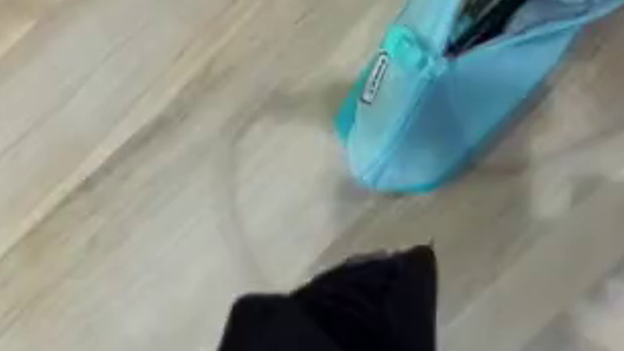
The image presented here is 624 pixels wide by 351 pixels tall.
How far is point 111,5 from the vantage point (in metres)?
0.508

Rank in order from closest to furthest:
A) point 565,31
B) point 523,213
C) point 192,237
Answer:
point 565,31 → point 523,213 → point 192,237

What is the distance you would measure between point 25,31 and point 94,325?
19.4cm

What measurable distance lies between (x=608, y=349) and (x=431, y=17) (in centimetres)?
25.3

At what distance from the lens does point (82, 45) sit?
0.512m

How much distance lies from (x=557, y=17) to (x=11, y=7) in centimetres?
34.4

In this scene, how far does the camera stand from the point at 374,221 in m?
0.488

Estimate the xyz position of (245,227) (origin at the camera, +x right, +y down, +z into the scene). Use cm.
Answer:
(-4.2, 3.4, 50.0)

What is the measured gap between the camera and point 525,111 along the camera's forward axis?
0.473m

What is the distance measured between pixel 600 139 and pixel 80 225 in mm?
344

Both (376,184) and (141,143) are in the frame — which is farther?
(141,143)

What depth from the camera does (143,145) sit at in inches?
20.00

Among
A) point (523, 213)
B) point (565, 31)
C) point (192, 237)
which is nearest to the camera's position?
point (565, 31)

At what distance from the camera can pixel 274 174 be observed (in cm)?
49.7

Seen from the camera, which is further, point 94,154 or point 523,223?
point 94,154

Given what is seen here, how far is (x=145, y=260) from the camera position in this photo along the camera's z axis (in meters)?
0.510

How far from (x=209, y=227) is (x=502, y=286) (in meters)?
0.197

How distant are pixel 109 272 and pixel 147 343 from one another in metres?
0.053

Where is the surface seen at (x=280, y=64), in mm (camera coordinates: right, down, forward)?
(-19, -71, 494)

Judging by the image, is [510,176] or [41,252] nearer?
[510,176]

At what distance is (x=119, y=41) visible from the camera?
20.01 inches

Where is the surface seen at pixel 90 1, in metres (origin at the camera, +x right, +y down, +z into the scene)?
(-0.137, -0.110, 0.510)

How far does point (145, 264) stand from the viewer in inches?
20.07
